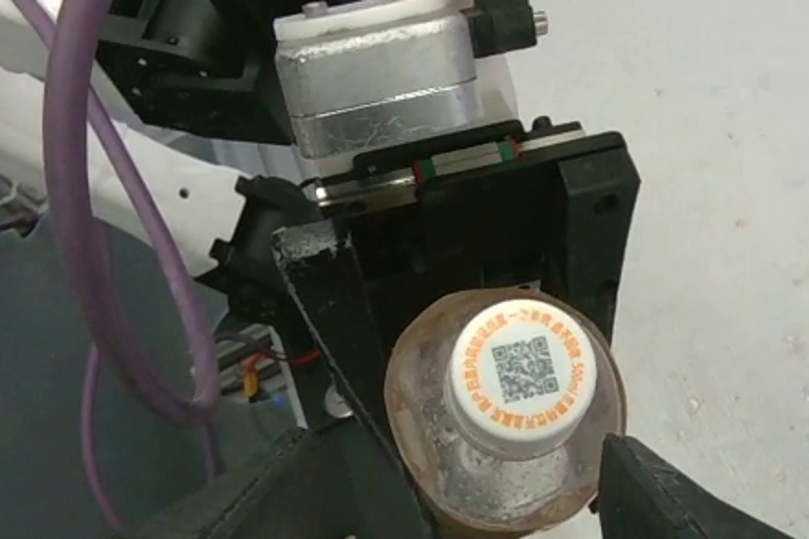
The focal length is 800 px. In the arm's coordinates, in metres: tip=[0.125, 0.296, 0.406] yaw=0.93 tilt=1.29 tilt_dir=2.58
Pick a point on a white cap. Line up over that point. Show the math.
White cap: pixel (524, 357)
Going straight down, the gripper lands at: (486, 474)
Offset right in the picture ~ 0.013 m
Offset up in the picture ~ 0.020 m
Picture right, in the arm's axes = (cos(yaw), sin(yaw)) = (cos(0.93), sin(0.93)) = (0.598, 0.802)
Picture up, in the arm's axes = (-sin(yaw), cos(yaw)) = (-0.802, 0.598)
Move = offset right * picture right + offset up * picture up = 0.013 * (0.598, 0.802) + 0.020 * (-0.802, 0.598) = (-0.008, 0.022) m
Target = tip + move = (0.125, 0.296) + (-0.008, 0.022) = (0.117, 0.318) m
Length of the move = sqrt((-0.008)**2 + 0.022**2) = 0.023 m
Lined up before moving (within 0.02 m)? 0.023 >= 0.02, so no
